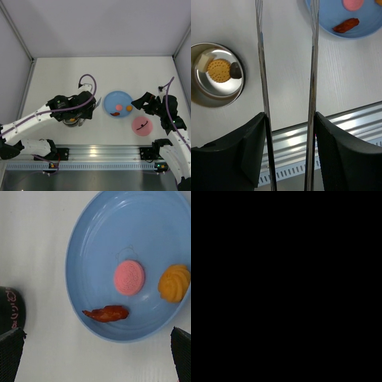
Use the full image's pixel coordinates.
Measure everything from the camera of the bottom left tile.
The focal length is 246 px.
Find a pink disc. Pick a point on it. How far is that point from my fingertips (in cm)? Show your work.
Where the fingertips would meet: pixel (95, 331), depth ≈ 14.9 cm
Pink disc: pixel (128, 278), depth ≈ 30.5 cm
Forward = object depth - fingertip depth = 30.5 - 14.9 = 15.6 cm
Right of the fingertips ≈ 3.7 cm
Down from the fingertips ≈ -4.5 cm
Distance = √(forward² + right² + down²) = √(15.6² + 3.7² + (-4.5)²) = 16.7 cm
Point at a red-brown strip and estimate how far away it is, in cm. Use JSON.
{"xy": [106, 313], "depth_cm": 31.0}
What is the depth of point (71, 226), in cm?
40.0
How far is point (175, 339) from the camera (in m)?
0.137
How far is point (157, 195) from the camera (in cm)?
27.7
